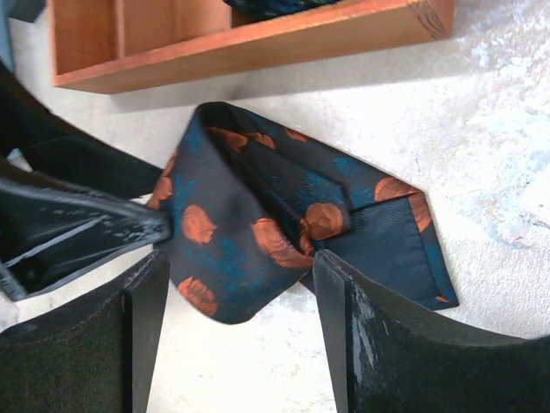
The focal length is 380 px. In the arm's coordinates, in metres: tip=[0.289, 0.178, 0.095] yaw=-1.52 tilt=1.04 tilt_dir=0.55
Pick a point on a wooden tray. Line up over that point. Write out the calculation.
Wooden tray: pixel (114, 63)
Going straight down, the gripper lands at: (285, 248)
Offset right in the picture ≈ -0.116 m
Offset up in the picture ≈ 0.107 m
Picture right, in the arm's axes = (cos(yaw), sin(yaw)) = (cos(-1.52), sin(-1.52)) = (0.051, -0.999)
Picture up, in the arm's axes = (-sin(yaw), cos(yaw)) = (0.999, 0.051)
Move = offset right · picture right + offset up · picture up = -0.116 · (0.051, -0.999) + 0.107 · (0.999, 0.051) = (0.101, 0.121) m
Goal = tip + move = (0.289, 0.178) + (0.101, 0.121) = (0.390, 0.299) m
Length of the move = √(0.101² + 0.121²) = 0.158 m
Lined up before the move (within 0.02 m)? 0.158 ≥ 0.02, so no
